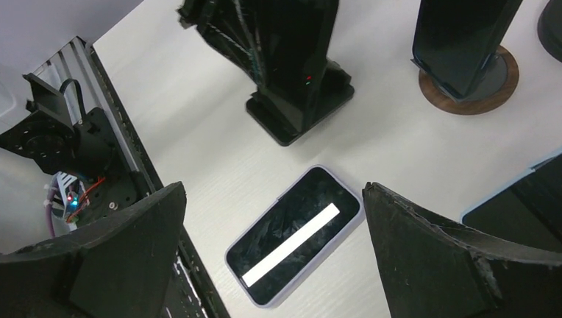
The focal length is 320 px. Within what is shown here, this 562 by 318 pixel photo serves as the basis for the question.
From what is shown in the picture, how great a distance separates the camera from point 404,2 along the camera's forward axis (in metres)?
0.40

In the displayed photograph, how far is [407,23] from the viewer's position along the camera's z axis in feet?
1.27

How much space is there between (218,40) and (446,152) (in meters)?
0.25

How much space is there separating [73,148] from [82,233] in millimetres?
356

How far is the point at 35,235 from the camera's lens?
45.7cm

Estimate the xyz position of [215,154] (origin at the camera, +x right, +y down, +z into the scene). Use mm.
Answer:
(-85, -5, 408)

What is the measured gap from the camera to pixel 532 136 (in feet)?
0.98

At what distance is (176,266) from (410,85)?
0.34 m

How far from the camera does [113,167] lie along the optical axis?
44.0cm

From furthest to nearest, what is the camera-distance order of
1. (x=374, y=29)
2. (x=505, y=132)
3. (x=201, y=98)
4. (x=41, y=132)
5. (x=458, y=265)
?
(x=201, y=98)
(x=374, y=29)
(x=41, y=132)
(x=505, y=132)
(x=458, y=265)

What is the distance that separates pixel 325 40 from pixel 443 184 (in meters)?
0.19

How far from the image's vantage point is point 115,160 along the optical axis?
0.44 m

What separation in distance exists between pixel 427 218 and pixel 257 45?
0.23 metres

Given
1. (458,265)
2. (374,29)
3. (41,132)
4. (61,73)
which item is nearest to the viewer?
(458,265)

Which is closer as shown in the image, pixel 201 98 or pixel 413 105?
pixel 413 105

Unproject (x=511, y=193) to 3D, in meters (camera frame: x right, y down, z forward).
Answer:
(0.156, 0.023, 0.215)

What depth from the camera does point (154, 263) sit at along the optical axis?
11.2 cm

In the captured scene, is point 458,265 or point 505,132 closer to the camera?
point 458,265

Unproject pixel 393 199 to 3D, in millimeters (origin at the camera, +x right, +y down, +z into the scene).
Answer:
(41, 15, 118)

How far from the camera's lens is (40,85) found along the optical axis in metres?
0.36

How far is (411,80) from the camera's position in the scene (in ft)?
1.18

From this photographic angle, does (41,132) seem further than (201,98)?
No

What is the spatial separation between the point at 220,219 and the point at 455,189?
25.2 centimetres
